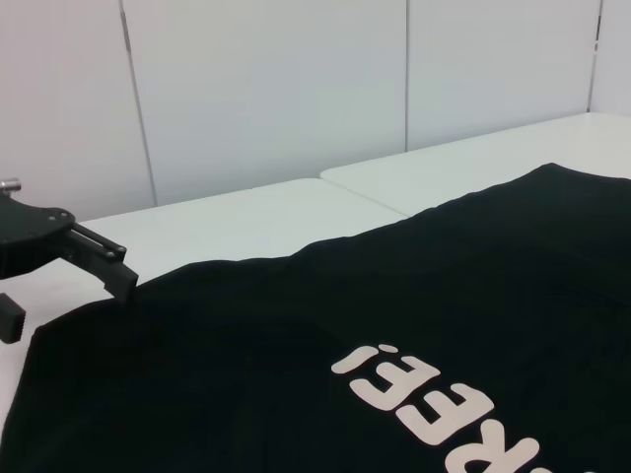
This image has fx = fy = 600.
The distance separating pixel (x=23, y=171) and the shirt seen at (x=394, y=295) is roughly 0.510 meters.
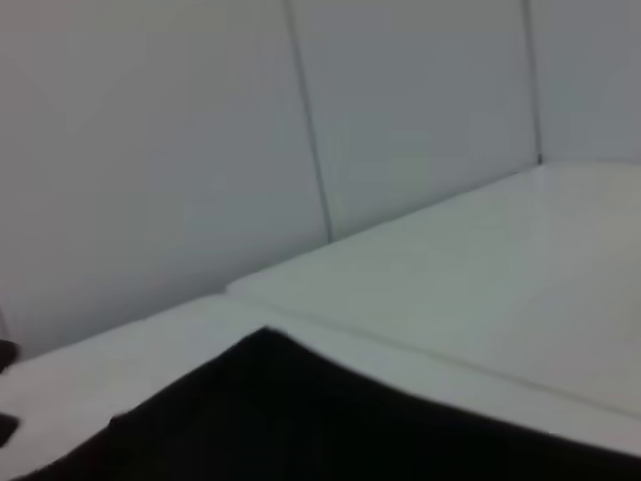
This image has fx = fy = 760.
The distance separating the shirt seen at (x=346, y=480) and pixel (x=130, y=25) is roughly 0.554 meters.
